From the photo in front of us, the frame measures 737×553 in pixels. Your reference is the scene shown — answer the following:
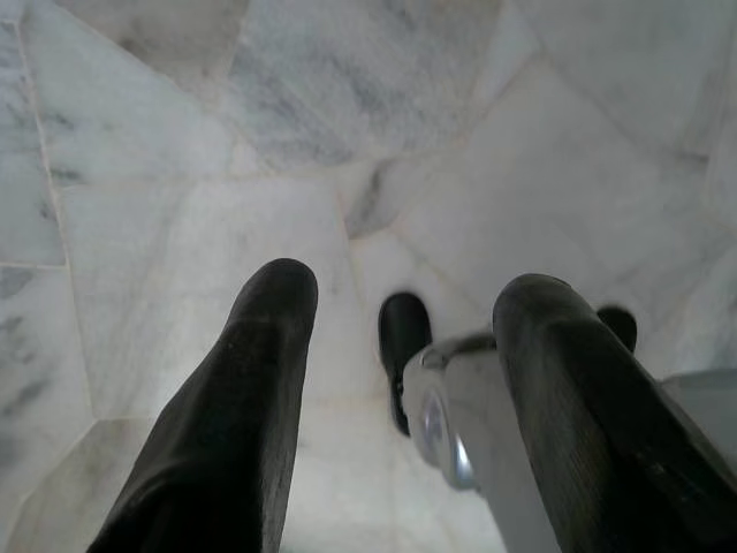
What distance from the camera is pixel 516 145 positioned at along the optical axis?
63.4 centimetres

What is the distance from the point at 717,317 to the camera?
66.2 centimetres

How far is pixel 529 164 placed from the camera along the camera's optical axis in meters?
0.636

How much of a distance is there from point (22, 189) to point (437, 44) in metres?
0.582

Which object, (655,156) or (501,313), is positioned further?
(655,156)

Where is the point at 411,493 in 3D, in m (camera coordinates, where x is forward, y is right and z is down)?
(0.658, 0.055, 0.299)

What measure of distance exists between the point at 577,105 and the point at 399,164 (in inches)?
10.08

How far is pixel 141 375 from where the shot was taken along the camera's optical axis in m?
0.641

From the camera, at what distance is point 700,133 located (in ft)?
2.112

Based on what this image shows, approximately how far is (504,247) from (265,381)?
614 mm

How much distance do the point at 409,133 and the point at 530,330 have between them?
581mm

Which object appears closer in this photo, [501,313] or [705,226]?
[501,313]

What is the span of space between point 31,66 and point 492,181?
2.042 feet

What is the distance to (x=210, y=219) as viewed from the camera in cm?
62.8

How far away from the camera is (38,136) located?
2.014ft

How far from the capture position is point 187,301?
63.6cm

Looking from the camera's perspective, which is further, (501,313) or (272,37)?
(272,37)

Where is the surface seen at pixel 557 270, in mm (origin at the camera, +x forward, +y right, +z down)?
(649, 257, -14)

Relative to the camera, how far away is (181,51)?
0.610 m

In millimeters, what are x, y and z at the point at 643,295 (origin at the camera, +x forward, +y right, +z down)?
(656, 379, 22)

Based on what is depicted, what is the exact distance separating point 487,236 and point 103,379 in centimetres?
55.9
